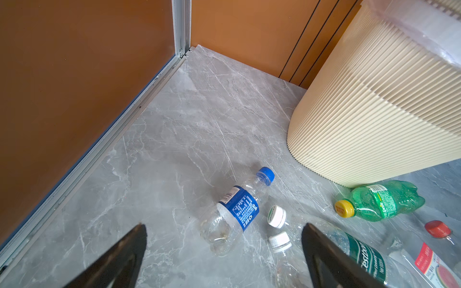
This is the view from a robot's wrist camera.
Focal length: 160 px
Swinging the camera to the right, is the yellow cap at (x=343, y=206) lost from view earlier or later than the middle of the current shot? Later
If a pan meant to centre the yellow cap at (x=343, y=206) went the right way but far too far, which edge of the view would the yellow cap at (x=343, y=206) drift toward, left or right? Left
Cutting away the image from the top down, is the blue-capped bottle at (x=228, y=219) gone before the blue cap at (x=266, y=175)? No
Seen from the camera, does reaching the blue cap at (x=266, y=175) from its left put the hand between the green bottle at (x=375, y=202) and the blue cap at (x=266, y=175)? No
